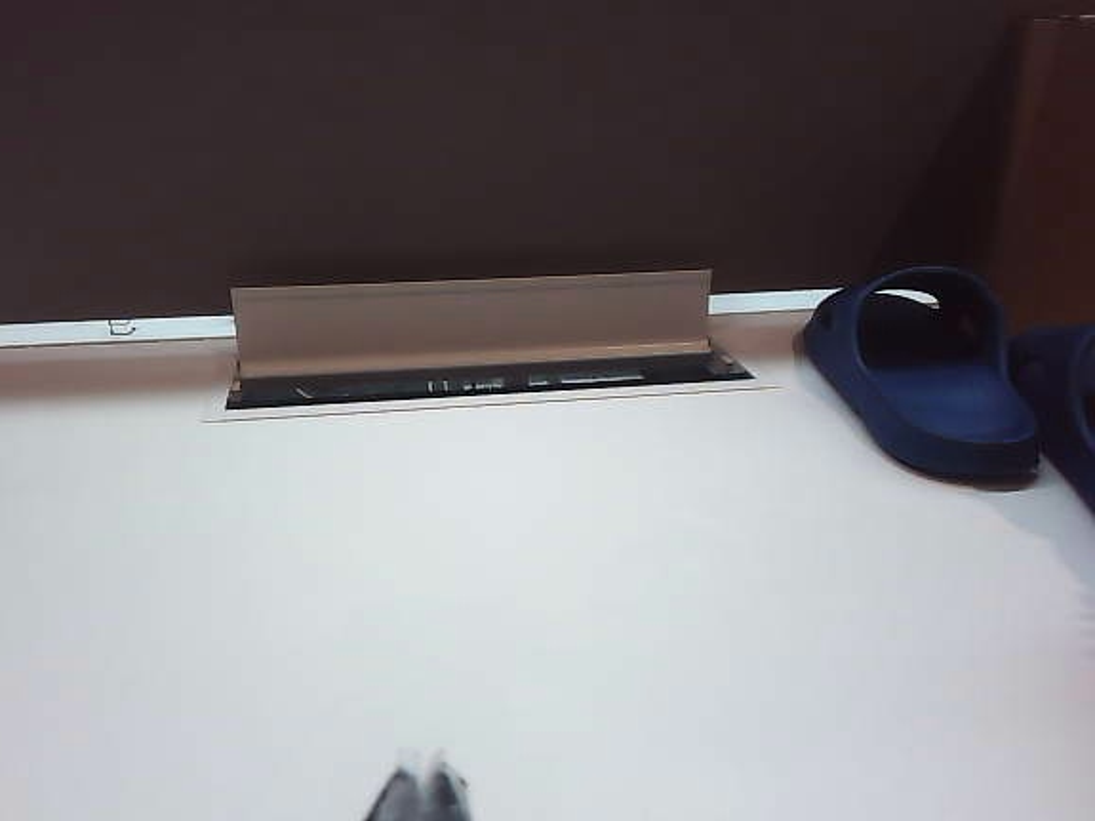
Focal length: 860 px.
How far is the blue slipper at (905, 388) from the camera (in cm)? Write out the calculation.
Real size ~ 10.0 cm
Edges: (851, 405), (1004, 360)
Apparent size = sqrt((1004 - 851)**2 + (405 - 360)**2) = 159 px
Depth = focal length * real size / apparent size = 860 * 10.0 / 159 = 54.1 cm
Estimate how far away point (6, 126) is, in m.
0.589
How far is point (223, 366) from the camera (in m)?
0.631
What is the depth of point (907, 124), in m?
0.659
